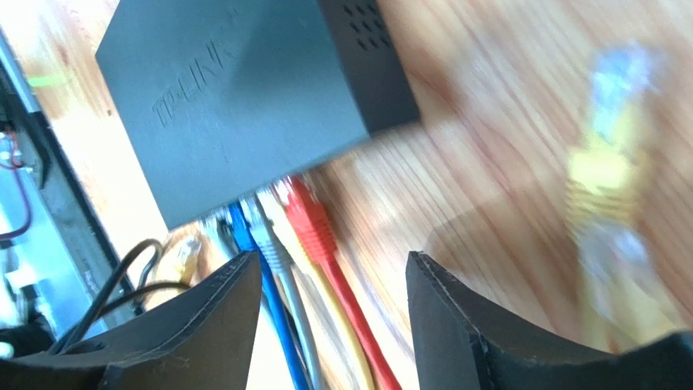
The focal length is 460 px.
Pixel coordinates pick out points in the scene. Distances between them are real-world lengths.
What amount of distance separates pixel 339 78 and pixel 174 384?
85 millimetres

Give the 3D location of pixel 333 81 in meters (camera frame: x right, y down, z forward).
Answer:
(-0.004, -0.031, 0.125)

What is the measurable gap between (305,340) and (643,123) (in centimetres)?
16.4

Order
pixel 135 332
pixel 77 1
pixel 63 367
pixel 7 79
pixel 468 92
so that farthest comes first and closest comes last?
pixel 7 79
pixel 77 1
pixel 468 92
pixel 135 332
pixel 63 367

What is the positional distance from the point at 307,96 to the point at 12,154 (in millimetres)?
546

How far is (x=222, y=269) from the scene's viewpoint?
0.406ft

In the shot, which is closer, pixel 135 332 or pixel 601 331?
pixel 135 332

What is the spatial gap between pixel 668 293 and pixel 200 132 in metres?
0.161

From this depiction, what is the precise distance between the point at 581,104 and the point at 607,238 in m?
0.034

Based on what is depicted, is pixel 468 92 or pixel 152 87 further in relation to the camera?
pixel 152 87

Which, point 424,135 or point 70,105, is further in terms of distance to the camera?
point 70,105

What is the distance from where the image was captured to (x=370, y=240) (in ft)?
0.562

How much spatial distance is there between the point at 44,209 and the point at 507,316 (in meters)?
0.601

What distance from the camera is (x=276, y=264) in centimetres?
19.5

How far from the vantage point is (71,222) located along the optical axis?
0.477 m

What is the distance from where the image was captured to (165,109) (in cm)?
19.7

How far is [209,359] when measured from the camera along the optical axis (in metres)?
0.090

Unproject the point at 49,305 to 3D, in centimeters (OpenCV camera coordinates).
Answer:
(-51.3, 19.1, 75.8)

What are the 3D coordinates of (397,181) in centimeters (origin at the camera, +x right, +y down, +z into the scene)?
(1.7, -0.4, 15.3)

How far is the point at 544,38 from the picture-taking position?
109mm

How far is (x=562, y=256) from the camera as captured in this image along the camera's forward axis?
0.122 m

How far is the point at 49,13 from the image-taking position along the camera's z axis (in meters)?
0.335

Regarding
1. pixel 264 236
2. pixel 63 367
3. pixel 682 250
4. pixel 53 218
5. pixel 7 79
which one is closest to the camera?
pixel 63 367
